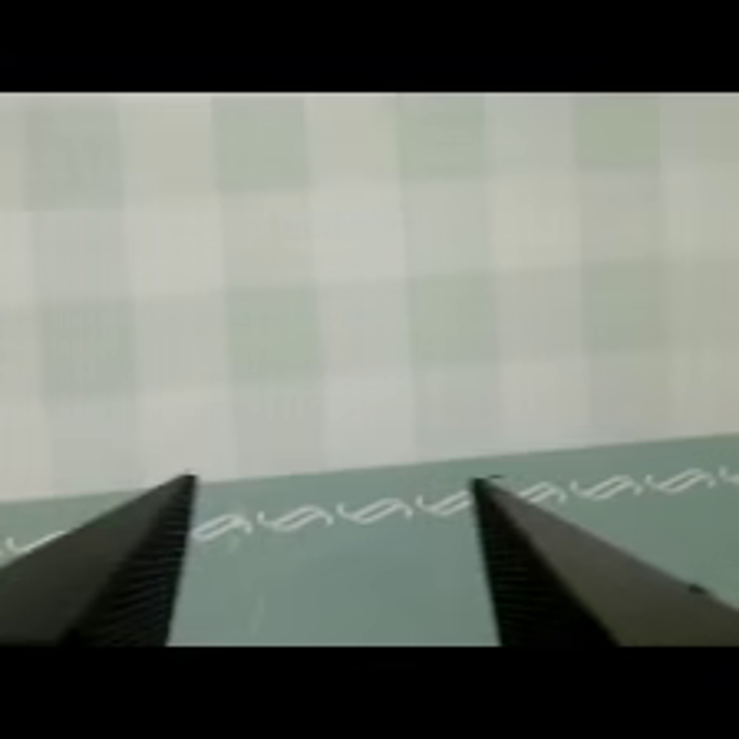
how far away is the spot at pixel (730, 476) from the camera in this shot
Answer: Approximately 13.9 in.
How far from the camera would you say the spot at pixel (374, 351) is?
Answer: It's about 13.2 in away.
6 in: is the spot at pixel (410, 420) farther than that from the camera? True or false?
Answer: true
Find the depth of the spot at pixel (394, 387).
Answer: I'd estimate 13.3 in.
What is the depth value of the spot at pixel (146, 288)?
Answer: Around 12.8 in.
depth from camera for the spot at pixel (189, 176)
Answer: Roughly 12.6 in.
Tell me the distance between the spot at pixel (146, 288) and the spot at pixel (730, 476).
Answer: Around 10.5 in.
